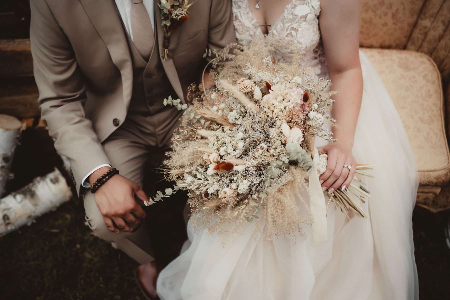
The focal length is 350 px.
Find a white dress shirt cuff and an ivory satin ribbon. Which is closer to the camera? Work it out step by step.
White dress shirt cuff: at (87, 176), depth ≈ 84.9 cm
Ivory satin ribbon: at (317, 207), depth ≈ 68.4 cm
Depths: 68.4 < 84.9
Closer to the camera: ivory satin ribbon
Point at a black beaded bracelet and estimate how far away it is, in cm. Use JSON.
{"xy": [103, 180], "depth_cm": 83.1}
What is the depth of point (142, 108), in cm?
97.9
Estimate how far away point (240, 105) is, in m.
0.718
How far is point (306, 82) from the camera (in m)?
0.700
